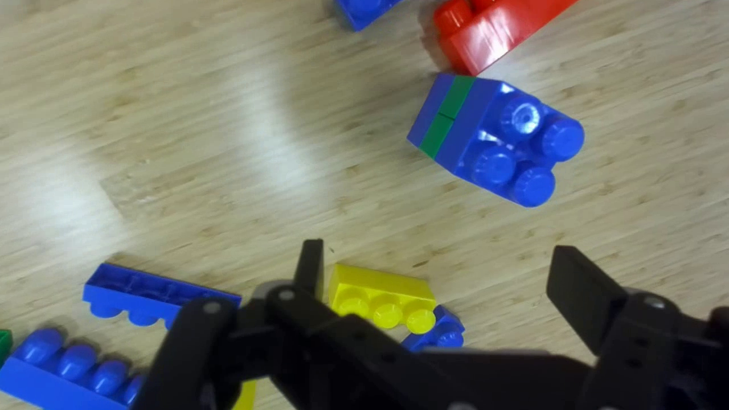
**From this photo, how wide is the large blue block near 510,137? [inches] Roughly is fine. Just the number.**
3

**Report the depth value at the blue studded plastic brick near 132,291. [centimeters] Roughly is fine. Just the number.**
36

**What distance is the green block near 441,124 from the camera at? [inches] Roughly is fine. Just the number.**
12

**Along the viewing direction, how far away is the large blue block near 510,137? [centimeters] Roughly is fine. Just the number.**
25

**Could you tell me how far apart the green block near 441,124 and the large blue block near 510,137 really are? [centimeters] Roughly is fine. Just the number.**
7

